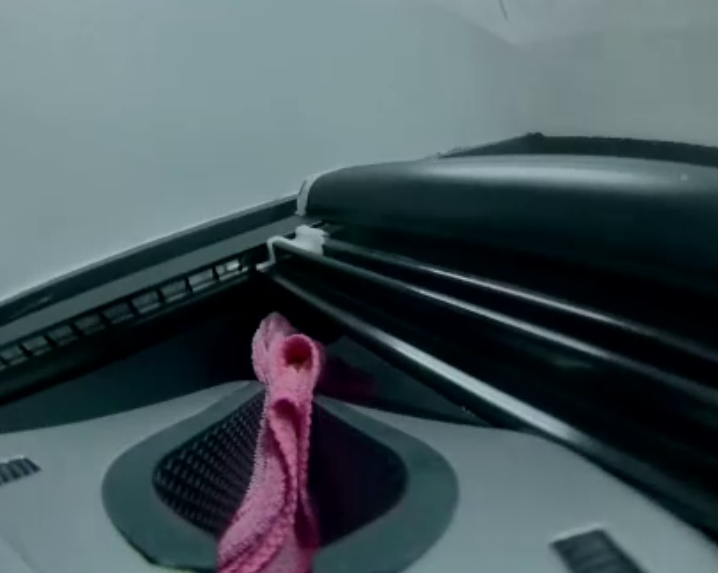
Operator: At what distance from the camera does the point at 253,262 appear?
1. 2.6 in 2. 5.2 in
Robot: 2
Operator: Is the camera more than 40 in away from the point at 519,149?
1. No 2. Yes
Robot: 1
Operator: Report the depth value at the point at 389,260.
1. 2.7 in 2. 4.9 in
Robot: 2
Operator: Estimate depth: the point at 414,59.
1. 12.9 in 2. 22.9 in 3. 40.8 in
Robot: 1
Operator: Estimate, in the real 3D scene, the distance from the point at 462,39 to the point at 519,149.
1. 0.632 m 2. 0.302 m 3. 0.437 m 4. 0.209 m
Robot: 2
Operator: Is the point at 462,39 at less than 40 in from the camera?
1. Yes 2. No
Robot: 1
